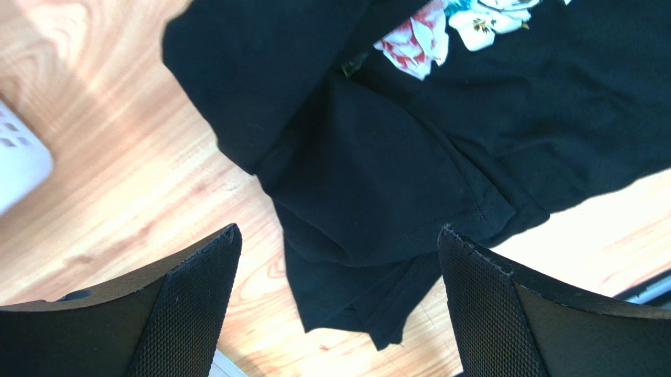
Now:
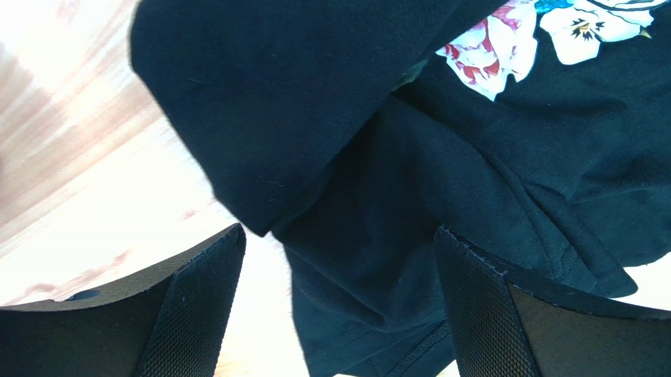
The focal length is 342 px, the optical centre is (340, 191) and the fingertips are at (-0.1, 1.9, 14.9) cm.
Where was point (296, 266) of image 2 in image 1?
[284, 221]
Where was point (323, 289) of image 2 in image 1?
[303, 234]
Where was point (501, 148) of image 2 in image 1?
[429, 112]
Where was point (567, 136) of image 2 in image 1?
[481, 103]
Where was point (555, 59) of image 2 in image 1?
[464, 47]
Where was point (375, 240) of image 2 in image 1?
[340, 185]
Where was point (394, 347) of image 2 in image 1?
[370, 293]
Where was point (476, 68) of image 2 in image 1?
[407, 58]
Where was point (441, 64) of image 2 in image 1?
[379, 55]
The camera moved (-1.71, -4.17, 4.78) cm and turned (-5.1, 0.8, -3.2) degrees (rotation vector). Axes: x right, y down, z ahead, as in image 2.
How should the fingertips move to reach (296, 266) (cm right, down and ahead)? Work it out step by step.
Same point in image 1: (284, 221)
Lens distortion: small
Without the rotation = (284, 221) rotated by (5.1, -0.8, 3.2) degrees = (279, 187)
Disparity in y = 187 - 266 = -79 px
Pixels from centre = 187 - 191 = -4 px
Depth = (focal length · move down - pixels from centre · move ahead) / disparity = (342 · (-4.17) - (-4) · 4.78) / (-79) = (-1426.14 - (-19.12)) / (-79) = -1407.02 / (-79) = 17.8 cm
Right of the camera = (x - centre x) · depth / focal length = (296 - 340) · 17.8 / 342 = -2.3 cm
Down from the camera = (y - centre y) · depth / focal length = (266 - 191) · 17.8 / 342 = 3.9 cm
Offset = (right, down, depth) - fingertips = (-2.3, 3.9, 17.8) - (-0.1, 1.9, 14.9) = (-2.2, 2.0, 2.9) cm
Between the fingers? no
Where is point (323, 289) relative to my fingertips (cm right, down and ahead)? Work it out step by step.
Same point in image 1: (303, 234)
Lens distortion: small
Without the rotation = (303, 234) rotated by (5.1, -0.8, 3.2) degrees = (297, 201)
Disparity in y = 201 - 289 = -88 px
Pixels from centre = 201 - 191 = 10 px
Depth = (focal length · move down - pixels from centre · move ahead) / disparity = (342 · (-4.17) - 10 · 4.78) / (-88) = (-1426.14 - 47.8) / (-88) = -1473.94 / (-88) = 16.7 cm
Right of the camera = (x - centre x) · depth / focal length = (323 - 340) · 16.7 / 342 = -0.8 cm
Down from the camera = (y - centre y) · depth / focal length = (289 - 191) · 16.7 / 342 = 4.8 cm
Offset = (right, down, depth) - fingertips = (-0.8, 4.8, 16.7) - (-0.1, 1.9, 14.9) = (-0.7, 2.9, 1.8) cm
Between the fingers? no
